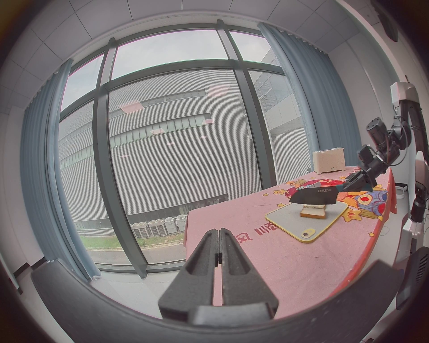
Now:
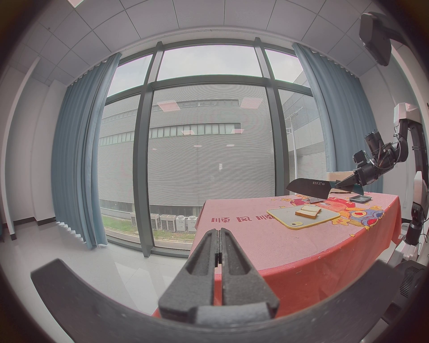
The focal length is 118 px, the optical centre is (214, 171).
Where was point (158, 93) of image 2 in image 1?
[113, 95]
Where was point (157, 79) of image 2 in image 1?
[111, 78]
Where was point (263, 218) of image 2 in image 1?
[265, 231]
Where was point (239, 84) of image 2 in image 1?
[204, 70]
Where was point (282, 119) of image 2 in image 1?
[257, 102]
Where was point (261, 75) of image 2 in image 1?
[228, 57]
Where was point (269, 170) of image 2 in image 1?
[250, 156]
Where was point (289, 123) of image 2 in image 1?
[264, 105]
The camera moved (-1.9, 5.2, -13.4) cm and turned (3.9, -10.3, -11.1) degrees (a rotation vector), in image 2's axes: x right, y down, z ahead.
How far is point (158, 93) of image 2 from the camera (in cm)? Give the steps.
Same point in image 1: (113, 95)
Lens distortion: too large to triangulate
Depth ≈ 117.8 cm
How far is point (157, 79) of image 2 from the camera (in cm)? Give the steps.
Same point in image 1: (111, 78)
Lens distortion: too large to triangulate
Depth ≈ 119.1 cm
